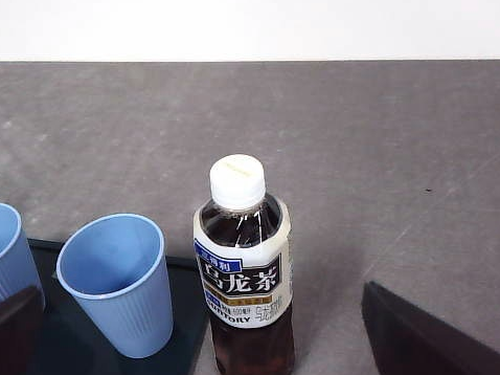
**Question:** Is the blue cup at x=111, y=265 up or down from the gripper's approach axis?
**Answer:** down

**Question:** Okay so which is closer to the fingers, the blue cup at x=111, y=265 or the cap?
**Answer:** the cap

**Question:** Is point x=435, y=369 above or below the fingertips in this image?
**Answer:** below

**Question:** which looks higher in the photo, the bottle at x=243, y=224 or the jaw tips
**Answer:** the bottle at x=243, y=224

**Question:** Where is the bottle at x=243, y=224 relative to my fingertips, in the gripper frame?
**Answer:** right 2.3cm / down 4.6cm / forward 13.9cm

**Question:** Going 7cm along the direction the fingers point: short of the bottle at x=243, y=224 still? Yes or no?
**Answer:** yes

